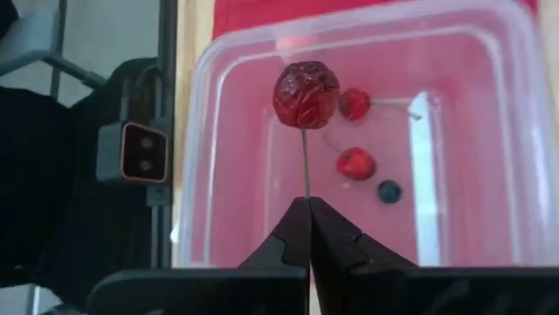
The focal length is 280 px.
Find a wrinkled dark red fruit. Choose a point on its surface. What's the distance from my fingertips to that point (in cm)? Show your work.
Where the fingertips would meet: at (307, 207), depth: about 10.9 cm
Wrinkled dark red fruit: at (307, 86), depth: about 10.4 cm
Ahead = object depth - fingertip depth = 10.4 - 10.9 = -0.5 cm
Right of the fingertips: about 0.0 cm
Down from the fingertips: about -4.5 cm
Straight-line distance = sqrt(ahead^2 + right^2 + down^2) = sqrt((-0.5)^2 + 0.0^2 + (-4.5)^2) = 4.5 cm
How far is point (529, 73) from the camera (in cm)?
12.0
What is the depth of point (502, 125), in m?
0.129
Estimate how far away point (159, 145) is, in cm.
22.8
